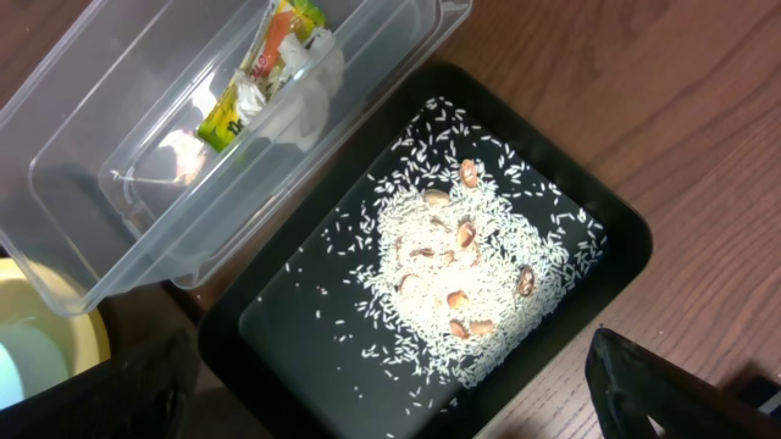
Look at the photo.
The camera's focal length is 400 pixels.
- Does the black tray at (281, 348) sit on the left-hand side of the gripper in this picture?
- yes
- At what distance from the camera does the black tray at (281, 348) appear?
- 31.0 centimeters
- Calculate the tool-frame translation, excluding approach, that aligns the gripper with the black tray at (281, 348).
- left 8.4 centimeters, down 15.1 centimeters
